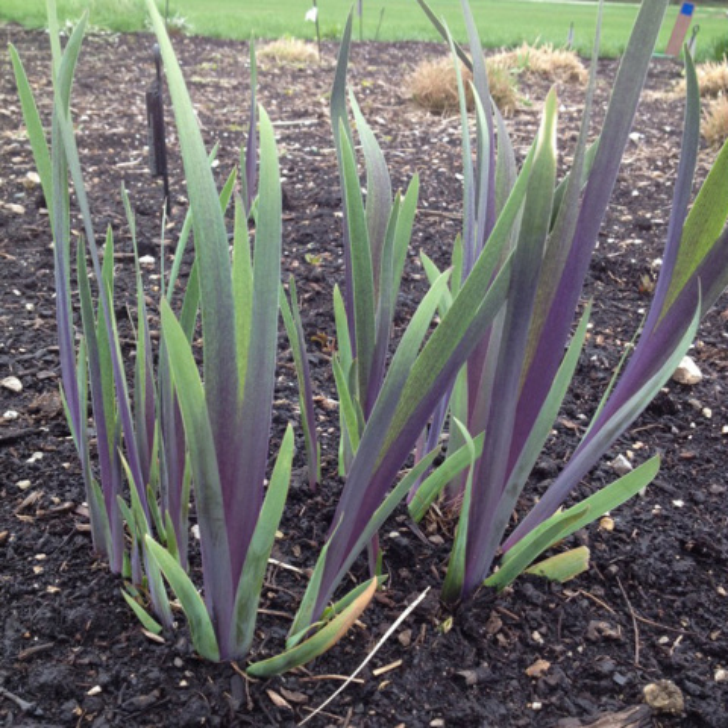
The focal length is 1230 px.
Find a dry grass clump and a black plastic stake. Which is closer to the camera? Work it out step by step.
Dry grass clump: at (445, 85), depth ≈ 293.1 cm
Black plastic stake: at (158, 129), depth ≈ 164.3 cm
Comparison: 164.3 < 293.1
Answer: black plastic stake
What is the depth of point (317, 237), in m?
1.90
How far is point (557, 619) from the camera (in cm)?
115.3
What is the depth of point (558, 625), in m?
1.15
